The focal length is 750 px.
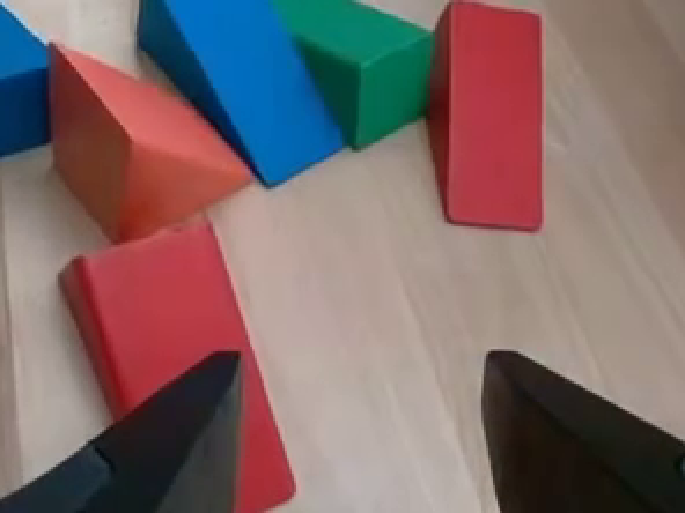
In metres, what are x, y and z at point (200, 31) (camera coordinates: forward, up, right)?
(0.188, 0.057, -0.036)

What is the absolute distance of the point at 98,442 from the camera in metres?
0.07

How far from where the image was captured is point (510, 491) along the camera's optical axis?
0.316 feet

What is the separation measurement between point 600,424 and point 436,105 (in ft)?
0.48

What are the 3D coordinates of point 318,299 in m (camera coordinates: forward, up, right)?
(0.180, -0.010, -0.006)

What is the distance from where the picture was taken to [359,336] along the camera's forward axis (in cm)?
17.8

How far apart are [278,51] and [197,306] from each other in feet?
0.27

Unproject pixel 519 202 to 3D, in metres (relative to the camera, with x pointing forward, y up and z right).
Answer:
(0.211, 0.015, 0.048)

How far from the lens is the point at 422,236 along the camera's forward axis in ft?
0.65

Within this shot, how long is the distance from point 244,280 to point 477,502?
71 millimetres

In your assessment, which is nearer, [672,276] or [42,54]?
[42,54]

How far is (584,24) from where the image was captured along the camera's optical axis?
272 millimetres

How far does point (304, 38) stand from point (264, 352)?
0.09 meters

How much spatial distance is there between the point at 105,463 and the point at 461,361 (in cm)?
12.4

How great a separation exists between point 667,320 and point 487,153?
0.07 meters

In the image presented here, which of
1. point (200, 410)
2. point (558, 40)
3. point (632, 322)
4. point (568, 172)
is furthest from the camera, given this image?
point (558, 40)

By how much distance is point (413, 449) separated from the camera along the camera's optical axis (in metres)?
0.17

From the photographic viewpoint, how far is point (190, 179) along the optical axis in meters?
0.17

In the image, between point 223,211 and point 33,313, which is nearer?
point 33,313

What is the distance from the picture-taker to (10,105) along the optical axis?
16.2 centimetres

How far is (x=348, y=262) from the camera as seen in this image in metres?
0.19

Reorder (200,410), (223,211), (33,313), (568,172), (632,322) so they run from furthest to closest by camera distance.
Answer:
(568,172)
(632,322)
(223,211)
(33,313)
(200,410)

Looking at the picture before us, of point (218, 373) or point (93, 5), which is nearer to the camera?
point (218, 373)
